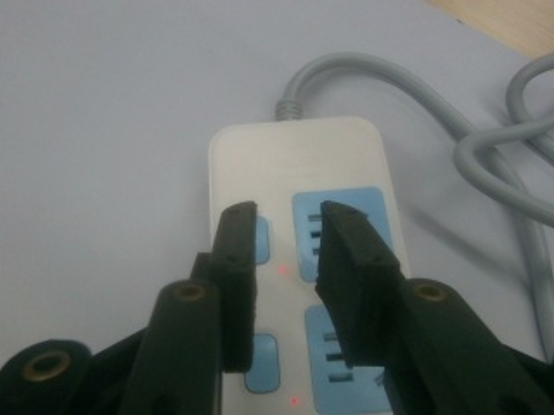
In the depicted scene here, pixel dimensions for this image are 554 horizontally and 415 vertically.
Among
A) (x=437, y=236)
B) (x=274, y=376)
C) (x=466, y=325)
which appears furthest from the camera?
(x=437, y=236)

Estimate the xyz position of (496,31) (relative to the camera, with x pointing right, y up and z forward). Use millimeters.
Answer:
(133, 107, 235)

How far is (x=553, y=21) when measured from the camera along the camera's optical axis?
24.1cm

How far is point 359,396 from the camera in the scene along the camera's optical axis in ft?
0.391

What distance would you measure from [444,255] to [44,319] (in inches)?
6.84

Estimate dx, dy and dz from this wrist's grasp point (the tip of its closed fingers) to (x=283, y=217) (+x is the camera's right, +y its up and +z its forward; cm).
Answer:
(0.0, 0.3, 2.7)

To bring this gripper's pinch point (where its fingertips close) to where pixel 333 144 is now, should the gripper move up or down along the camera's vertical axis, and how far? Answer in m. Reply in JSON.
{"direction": "up", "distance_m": 0.032}

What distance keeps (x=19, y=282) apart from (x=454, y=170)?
8.05 inches

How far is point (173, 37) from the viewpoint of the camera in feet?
0.684

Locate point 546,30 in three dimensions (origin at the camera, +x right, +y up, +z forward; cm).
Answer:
(16.3, 10.8, 23.7)

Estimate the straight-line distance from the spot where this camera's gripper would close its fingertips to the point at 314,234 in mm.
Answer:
28

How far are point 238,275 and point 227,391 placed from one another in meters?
0.066

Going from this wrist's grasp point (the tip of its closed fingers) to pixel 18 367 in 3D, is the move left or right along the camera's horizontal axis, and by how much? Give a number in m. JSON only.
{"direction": "left", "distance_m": 0.041}

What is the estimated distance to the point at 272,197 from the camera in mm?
143

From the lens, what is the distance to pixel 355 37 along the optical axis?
21.1cm

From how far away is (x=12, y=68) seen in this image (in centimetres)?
19.9

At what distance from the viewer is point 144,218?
0.170 m

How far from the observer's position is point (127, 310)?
156 millimetres

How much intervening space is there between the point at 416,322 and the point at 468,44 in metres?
0.200

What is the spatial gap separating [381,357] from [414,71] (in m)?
0.169

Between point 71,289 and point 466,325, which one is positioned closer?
point 466,325

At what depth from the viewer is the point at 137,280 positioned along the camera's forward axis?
0.160 meters

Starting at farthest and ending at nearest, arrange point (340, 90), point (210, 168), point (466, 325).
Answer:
point (340, 90)
point (210, 168)
point (466, 325)

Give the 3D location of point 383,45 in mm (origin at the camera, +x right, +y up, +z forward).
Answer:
(58, 89, 209)

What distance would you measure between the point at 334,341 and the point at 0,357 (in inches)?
5.33

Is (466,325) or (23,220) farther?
(23,220)

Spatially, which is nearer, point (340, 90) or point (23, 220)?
point (23, 220)
